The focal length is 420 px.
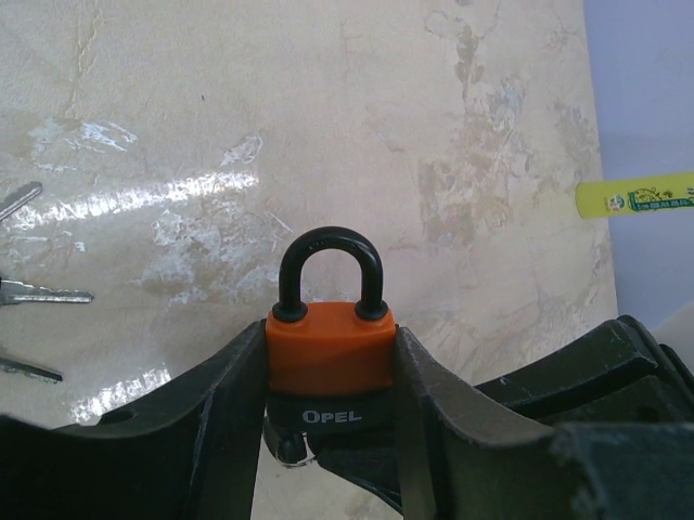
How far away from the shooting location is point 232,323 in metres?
0.256

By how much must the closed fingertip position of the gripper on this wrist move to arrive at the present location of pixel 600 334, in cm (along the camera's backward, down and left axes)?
(-0.5, 0.1, -9.8)

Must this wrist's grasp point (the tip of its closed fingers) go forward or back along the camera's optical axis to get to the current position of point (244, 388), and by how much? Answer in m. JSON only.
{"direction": "back", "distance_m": 0.043}

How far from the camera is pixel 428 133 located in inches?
14.43

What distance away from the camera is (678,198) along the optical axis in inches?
18.30

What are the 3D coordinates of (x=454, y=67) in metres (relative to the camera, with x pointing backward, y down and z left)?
(-0.389, -0.182, -0.094)

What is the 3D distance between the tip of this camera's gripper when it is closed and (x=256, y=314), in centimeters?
12.9

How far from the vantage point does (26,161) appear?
193 mm

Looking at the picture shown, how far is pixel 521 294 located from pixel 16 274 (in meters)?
0.435

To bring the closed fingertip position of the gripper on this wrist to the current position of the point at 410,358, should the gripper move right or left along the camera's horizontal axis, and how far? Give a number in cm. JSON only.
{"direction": "right", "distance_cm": 2.3}

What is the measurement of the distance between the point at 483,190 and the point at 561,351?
0.284 m

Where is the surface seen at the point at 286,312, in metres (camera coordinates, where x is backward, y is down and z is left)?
(-0.134, 0.016, 0.021)

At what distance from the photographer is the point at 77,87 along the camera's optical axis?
8.09 inches

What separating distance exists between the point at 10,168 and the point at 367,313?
0.588ft

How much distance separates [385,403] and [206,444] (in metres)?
0.076

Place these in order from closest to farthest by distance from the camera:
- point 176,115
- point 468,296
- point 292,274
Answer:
point 292,274 < point 176,115 < point 468,296

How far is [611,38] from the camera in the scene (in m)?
0.579

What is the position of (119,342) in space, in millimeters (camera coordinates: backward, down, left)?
(-218, 41, 122)

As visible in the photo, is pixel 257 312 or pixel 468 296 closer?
pixel 257 312

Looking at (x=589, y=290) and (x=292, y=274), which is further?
(x=589, y=290)

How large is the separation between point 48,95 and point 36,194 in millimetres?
48

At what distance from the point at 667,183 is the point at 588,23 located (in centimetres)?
26.3

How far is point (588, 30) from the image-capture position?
574mm

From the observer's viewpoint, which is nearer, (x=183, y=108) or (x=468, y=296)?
(x=183, y=108)

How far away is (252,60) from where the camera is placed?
26.3 centimetres

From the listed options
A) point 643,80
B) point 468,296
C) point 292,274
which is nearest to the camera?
point 292,274

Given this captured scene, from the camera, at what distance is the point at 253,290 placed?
0.868ft
